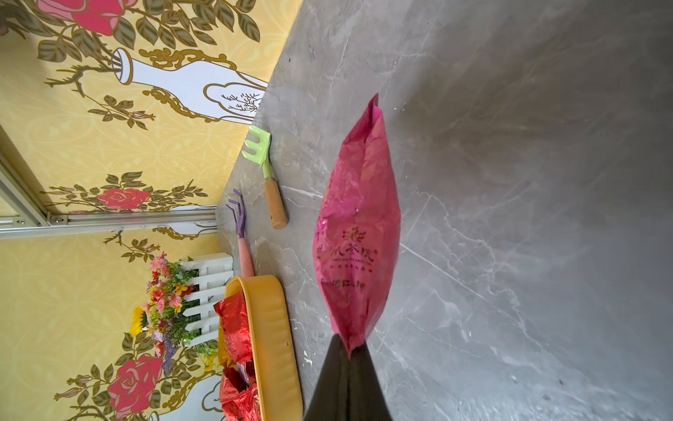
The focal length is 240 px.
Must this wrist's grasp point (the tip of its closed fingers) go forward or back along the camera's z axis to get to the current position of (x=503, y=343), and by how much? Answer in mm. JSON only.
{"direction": "forward", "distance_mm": 55}

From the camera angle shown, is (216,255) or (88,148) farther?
(216,255)

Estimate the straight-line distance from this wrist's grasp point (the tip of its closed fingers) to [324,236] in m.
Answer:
0.04

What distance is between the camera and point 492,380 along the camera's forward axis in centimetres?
15.5

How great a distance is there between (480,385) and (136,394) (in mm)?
868

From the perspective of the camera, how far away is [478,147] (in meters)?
0.16

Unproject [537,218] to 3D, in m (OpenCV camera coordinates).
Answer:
(0.110, 0.004, 0.134)

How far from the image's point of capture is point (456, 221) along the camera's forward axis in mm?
170

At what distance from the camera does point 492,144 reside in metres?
0.15

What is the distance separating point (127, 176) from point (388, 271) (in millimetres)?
756

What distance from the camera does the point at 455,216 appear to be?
17.1 cm

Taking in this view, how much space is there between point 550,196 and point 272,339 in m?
0.37

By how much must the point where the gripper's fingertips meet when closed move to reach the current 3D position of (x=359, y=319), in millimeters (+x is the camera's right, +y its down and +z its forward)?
(5, -14, -10)

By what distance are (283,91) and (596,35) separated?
1.190 feet

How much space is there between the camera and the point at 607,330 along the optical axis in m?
0.12

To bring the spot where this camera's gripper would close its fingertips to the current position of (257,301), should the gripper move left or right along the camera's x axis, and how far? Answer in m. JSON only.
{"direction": "left", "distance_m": 0.132}

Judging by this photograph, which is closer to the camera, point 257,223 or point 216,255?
point 257,223

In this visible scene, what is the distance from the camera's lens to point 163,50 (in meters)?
0.37

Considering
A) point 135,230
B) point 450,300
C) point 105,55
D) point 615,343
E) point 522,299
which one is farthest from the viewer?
point 135,230

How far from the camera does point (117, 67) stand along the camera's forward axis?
370 millimetres

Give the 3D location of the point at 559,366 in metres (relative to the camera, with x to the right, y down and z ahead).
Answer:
(0.119, 0.079, 0.129)

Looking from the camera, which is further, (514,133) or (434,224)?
(434,224)

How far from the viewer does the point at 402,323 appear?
0.693 ft

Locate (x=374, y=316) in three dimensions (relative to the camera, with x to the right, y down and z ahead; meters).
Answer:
(0.012, 0.038, 0.092)

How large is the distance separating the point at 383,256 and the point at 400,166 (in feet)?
0.41

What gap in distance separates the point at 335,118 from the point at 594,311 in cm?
25.7

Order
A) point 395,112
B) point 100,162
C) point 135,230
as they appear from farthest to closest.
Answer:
point 135,230, point 100,162, point 395,112
